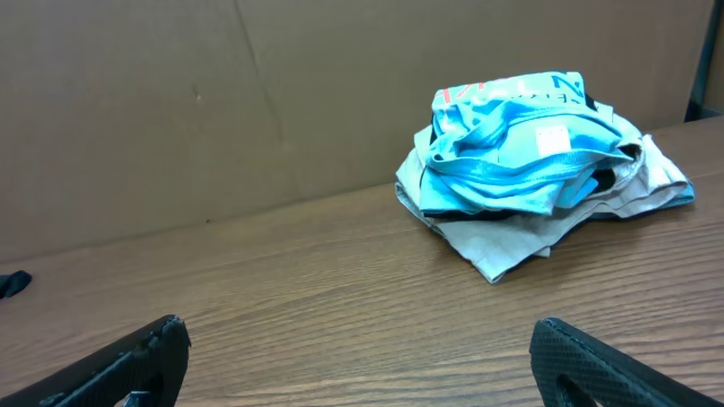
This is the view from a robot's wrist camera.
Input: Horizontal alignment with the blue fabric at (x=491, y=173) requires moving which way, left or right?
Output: right
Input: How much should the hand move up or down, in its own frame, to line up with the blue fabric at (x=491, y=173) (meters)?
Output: 0.047m down
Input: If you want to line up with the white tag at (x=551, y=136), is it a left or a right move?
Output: right
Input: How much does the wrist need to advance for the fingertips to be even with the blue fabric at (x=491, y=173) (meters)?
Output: 0.252m
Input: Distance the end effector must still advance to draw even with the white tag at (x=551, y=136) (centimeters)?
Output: 25.3cm
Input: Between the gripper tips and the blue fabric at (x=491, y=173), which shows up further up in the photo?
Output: the blue fabric at (x=491, y=173)
